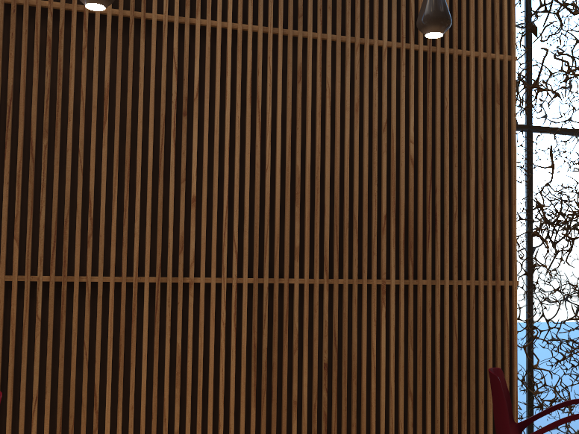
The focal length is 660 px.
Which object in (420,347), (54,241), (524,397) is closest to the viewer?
(54,241)

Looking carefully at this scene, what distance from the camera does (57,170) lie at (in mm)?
4635

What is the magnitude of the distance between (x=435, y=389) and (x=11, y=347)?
10.4 ft

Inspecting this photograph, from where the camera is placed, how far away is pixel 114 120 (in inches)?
189

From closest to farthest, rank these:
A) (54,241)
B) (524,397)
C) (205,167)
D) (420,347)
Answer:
(54,241) < (205,167) < (420,347) < (524,397)

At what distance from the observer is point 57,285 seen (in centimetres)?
462

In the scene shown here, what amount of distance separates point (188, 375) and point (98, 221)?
1.27m

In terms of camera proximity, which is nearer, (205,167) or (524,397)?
(205,167)

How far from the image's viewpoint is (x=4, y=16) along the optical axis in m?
4.68

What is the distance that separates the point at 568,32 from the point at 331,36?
8.34 ft

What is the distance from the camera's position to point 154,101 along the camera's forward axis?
4.84 meters

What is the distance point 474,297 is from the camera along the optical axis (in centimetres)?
536

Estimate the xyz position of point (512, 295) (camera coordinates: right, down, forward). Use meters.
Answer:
(1.87, 0.66, 5.46)

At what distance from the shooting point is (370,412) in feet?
16.8

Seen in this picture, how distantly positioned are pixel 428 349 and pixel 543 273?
1.60 m

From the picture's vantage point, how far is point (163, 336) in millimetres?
4773

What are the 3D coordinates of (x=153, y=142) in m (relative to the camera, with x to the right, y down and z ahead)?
(-0.99, -0.54, 4.86)

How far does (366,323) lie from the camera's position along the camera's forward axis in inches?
201

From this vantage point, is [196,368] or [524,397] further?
[524,397]

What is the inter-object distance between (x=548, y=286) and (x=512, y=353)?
951 mm

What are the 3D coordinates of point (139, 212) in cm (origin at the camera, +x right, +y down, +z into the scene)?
(-108, -3, 480)

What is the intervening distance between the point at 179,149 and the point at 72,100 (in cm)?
80

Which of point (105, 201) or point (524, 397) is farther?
point (524, 397)
